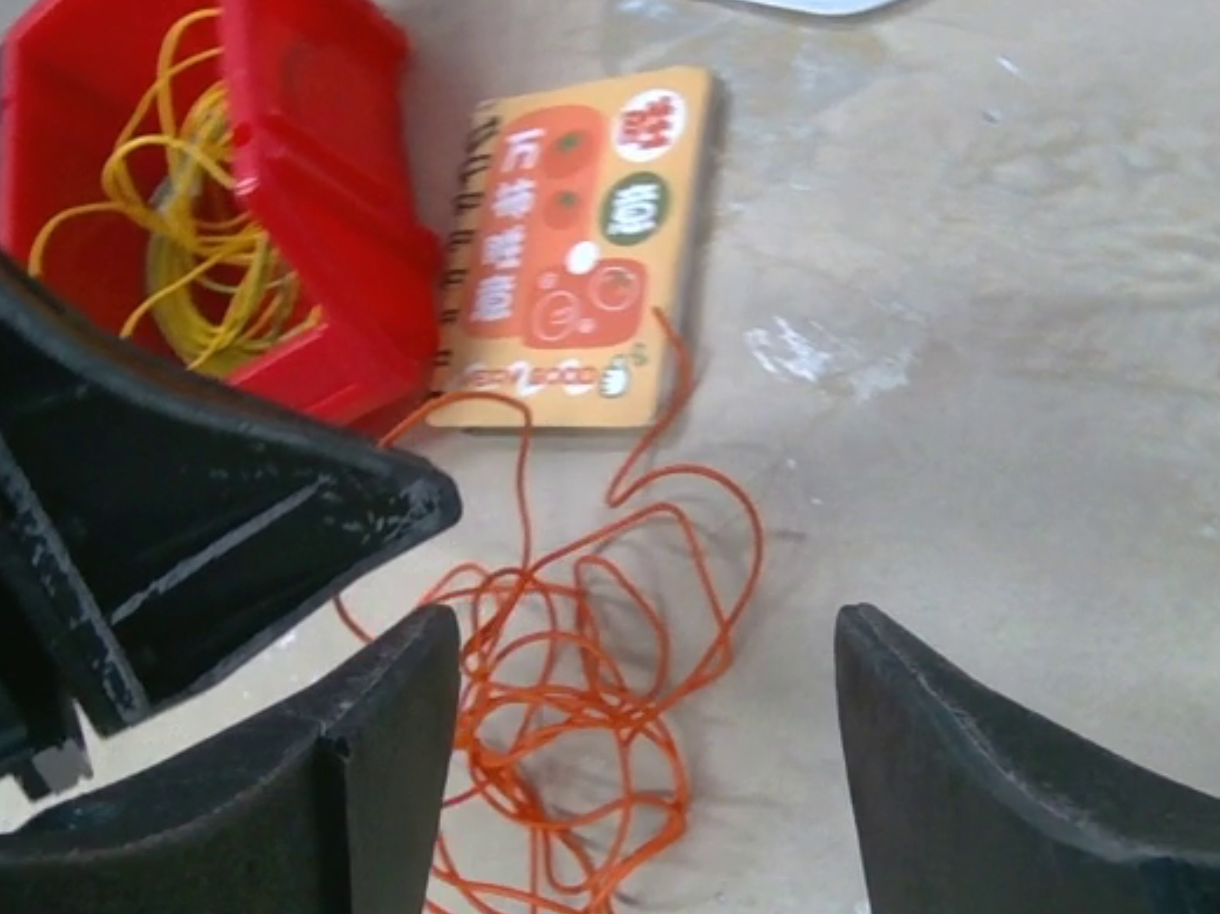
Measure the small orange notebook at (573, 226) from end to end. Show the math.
Physical size ≈ 10.3 cm
Endpoints: (539, 425), (598, 83)
Size in the image = √((598 − 539)² + (425 − 83)²) = 347 px
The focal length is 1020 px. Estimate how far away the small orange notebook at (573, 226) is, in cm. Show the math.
Depth = focal length × physical size / size in the image = 1020 × 10.3 / 347 = 30.3 cm
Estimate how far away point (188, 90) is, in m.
0.350
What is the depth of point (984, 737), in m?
0.093
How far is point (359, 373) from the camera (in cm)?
28.6
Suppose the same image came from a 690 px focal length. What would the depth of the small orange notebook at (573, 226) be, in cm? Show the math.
Depth = focal length × physical size / size in the image = 690 × 10.3 / 347 = 20.5 cm
